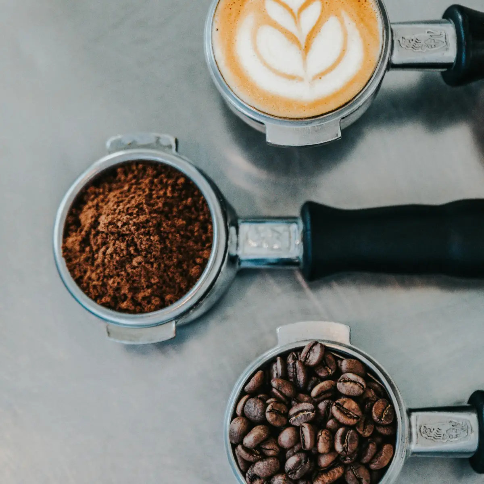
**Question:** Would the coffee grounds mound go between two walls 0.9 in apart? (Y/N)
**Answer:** N

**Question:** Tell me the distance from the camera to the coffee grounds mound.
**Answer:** In camera coordinates, the coffee grounds mound has a depth of 12.1 in.

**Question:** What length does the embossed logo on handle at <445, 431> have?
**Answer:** End to end, the embossed logo on handle at <445, 431> spans about 0.7 in.

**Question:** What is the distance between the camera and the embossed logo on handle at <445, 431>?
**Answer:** The depth of the embossed logo on handle at <445, 431> is 12.3 in.

